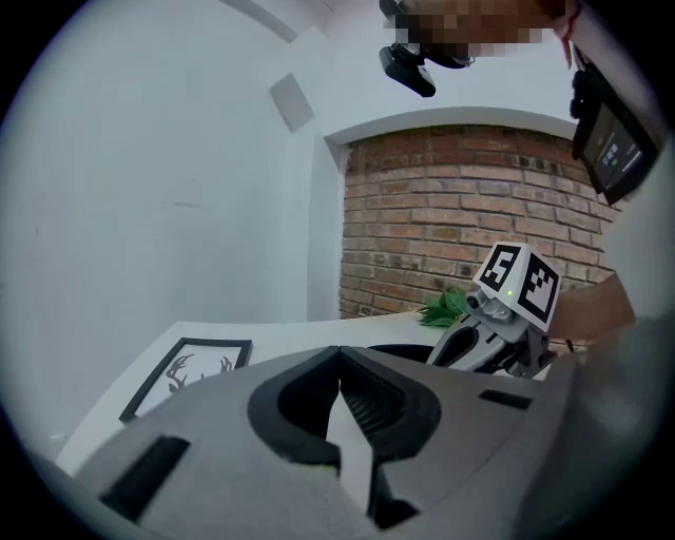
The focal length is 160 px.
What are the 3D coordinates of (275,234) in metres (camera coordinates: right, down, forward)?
(-0.247, -0.142, 0.617)

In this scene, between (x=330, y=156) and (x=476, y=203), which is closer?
(x=476, y=203)

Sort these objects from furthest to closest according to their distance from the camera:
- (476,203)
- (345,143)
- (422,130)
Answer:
(345,143), (422,130), (476,203)

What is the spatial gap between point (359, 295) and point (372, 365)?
636 millimetres

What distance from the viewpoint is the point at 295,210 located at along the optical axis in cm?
59.6

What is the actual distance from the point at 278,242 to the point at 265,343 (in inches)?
17.41

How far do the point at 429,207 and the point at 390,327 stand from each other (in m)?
0.442

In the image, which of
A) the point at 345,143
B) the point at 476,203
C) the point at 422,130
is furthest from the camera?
the point at 345,143

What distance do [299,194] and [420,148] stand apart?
51.5cm

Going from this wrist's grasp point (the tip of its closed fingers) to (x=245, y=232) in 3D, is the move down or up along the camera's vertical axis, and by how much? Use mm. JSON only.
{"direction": "up", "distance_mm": 185}

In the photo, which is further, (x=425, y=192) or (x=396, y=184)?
(x=396, y=184)

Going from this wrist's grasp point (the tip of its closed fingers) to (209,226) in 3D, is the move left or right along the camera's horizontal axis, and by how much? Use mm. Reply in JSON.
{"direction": "left", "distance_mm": 407}

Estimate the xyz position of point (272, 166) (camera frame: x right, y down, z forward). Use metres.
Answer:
(-0.257, -0.417, 0.551)

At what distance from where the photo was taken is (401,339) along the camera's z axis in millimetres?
332

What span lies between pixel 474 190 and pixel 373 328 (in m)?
0.567

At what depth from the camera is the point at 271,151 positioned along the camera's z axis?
531 millimetres

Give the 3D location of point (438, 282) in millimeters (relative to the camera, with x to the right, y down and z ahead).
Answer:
(365, 46, 514)

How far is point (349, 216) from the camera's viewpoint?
697 mm

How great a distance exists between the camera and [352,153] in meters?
0.653

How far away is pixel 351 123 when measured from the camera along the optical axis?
48.0 centimetres

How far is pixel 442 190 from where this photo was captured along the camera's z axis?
47.3 centimetres

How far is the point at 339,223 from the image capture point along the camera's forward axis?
0.709 metres

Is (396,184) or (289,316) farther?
(289,316)

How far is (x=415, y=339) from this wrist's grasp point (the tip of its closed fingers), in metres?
0.300

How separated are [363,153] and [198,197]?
67.3 centimetres

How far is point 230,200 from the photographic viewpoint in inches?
17.86

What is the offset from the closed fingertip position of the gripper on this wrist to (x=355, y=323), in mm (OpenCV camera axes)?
(44, 89, 296)
